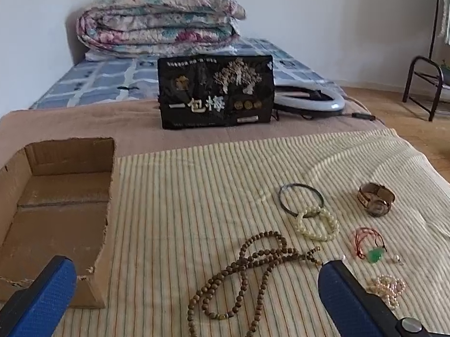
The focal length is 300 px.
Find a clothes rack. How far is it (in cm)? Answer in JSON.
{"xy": [439, 81], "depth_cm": 133.9}
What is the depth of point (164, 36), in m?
1.193
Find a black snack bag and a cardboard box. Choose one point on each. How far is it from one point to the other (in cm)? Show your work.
Black snack bag: pixel (202, 89), depth: about 57.0 cm
Cardboard box: pixel (45, 206), depth: about 39.3 cm
Difference across the image: about 31.8 cm
Depth difference = 57.0 - 39.3 = 17.7 cm
Straight-line distance = sqrt(difference across the image^2 + depth difference^2) = sqrt(31.8^2 + 17.7^2) = 36.4 cm
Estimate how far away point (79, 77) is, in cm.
102.5
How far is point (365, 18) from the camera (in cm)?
158.6
